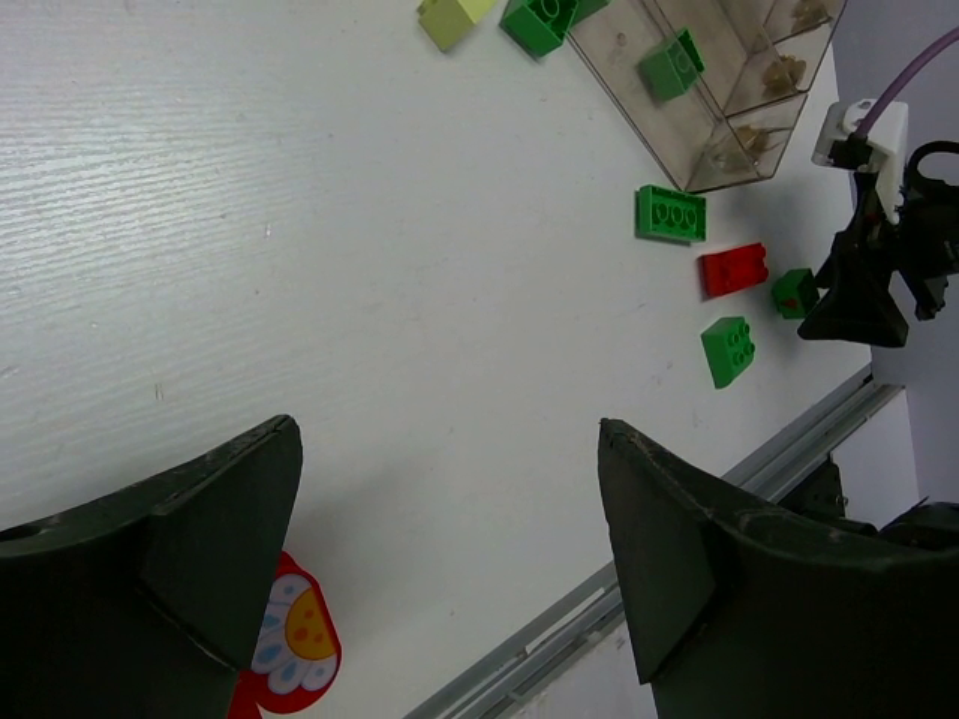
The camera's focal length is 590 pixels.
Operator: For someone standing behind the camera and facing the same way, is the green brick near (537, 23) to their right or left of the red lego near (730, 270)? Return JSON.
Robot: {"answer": "left"}
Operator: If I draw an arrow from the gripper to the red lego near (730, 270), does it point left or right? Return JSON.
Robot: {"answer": "right"}
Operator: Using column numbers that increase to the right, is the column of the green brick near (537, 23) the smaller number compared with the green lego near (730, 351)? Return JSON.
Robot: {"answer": "yes"}
